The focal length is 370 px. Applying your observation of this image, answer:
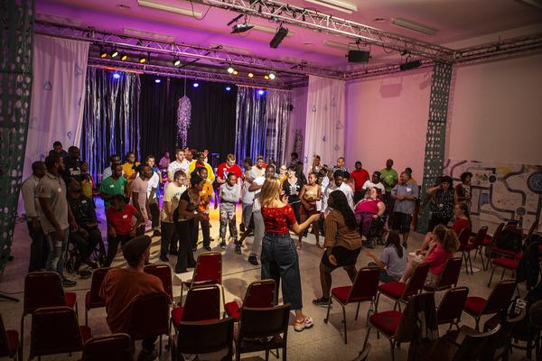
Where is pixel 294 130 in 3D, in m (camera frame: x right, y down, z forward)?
(0.99, -2.08, 15.33)

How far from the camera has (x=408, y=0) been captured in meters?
6.71

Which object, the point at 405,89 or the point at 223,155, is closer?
the point at 405,89

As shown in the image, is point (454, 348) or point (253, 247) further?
point (253, 247)

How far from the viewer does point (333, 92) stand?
12.2 metres

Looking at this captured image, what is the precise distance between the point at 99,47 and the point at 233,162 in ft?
18.3

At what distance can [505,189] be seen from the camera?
8.26 metres

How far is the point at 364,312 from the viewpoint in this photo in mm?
4680

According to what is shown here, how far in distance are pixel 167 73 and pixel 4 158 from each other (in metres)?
8.13

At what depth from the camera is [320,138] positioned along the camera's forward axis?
12.0 meters

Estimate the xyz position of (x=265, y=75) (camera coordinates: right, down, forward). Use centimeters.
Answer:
(-20, -359, 1262)

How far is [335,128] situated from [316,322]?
28.8ft

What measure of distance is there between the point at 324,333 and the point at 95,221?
3694 millimetres

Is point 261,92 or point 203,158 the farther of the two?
point 261,92

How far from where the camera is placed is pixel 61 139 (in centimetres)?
840

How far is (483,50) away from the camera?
855 cm

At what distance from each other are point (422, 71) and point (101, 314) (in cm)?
949

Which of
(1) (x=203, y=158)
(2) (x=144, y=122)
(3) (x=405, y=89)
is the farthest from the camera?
(2) (x=144, y=122)

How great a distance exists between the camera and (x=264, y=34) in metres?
9.43

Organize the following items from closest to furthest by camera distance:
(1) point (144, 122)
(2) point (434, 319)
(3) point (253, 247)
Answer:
(2) point (434, 319) < (3) point (253, 247) < (1) point (144, 122)

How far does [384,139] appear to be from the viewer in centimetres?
1122

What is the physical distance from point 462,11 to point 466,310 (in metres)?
5.94

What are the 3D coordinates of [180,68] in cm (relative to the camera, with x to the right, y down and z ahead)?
(-303, -375, 1234)
